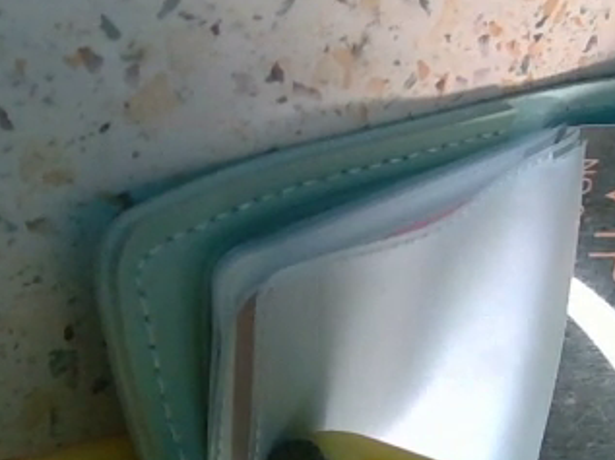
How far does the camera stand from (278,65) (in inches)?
2.96

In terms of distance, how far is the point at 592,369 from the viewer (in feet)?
0.404

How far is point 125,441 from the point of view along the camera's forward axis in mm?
84

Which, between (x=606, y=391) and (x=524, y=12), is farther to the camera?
(x=606, y=391)

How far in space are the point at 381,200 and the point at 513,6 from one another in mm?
29

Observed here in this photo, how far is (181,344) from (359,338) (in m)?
0.022

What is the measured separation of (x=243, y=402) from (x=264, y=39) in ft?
0.125

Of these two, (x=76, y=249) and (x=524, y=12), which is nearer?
(x=76, y=249)

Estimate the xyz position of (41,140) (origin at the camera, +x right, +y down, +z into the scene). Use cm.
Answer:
(-2.3, -0.8, 6.4)

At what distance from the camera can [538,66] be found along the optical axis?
0.330 ft

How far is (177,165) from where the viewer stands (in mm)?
74

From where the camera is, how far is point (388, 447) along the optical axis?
8.5cm

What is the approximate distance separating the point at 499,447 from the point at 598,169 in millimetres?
45

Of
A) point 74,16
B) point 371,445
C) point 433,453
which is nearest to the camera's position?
point 74,16

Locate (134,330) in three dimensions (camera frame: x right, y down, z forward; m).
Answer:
(-0.017, 0.010, 0.075)

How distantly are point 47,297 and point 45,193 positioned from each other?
0.038ft

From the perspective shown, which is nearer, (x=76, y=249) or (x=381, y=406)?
(x=76, y=249)

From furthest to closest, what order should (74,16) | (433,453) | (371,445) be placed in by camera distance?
(433,453) > (371,445) > (74,16)

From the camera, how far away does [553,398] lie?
123mm

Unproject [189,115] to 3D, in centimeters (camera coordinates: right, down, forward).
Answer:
(-1.1, -1.1, 7.2)

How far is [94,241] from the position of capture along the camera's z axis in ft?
0.237

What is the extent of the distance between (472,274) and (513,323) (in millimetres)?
14

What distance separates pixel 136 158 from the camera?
71 millimetres
